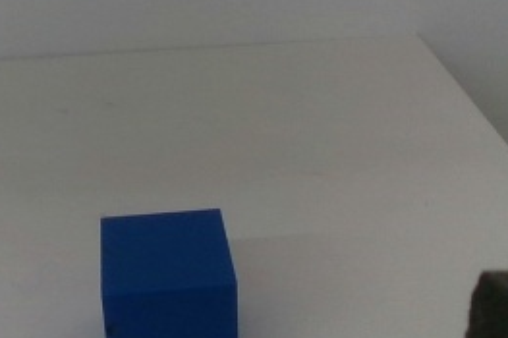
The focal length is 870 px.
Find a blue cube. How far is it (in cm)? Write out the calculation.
Pixel: (169, 298)
Endpoints: (102, 308), (237, 297)
Size in the image = sqrt((237 - 102)^2 + (308 - 297)^2) = 135 px
Actual size ≈ 4.9 cm
Depth = focal length * actual size / size in the image = 870 * 4.9 / 135 = 31.6 cm
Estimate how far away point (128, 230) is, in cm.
35.0
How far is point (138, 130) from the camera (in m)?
0.546
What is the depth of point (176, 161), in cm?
50.5
